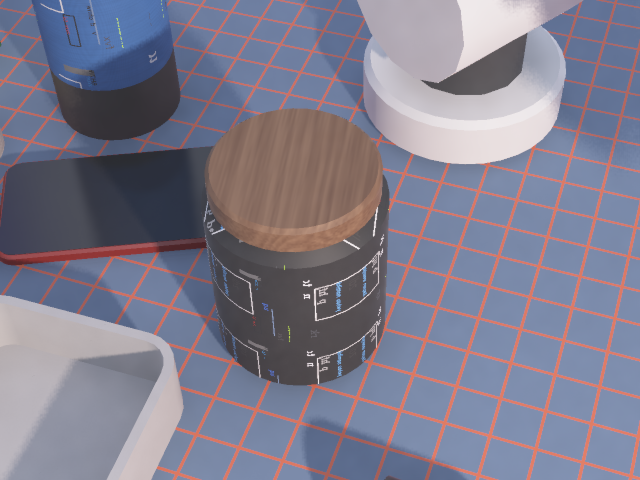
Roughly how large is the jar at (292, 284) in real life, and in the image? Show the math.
Actual span ≈ 13.6 cm
Endpoints: (289, 384), (298, 108)
Apparent span = √((298 - 289)² + (384 - 108)²) = 276 px
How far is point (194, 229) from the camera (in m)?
0.614
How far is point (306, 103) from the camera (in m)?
0.694
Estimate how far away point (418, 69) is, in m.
0.621
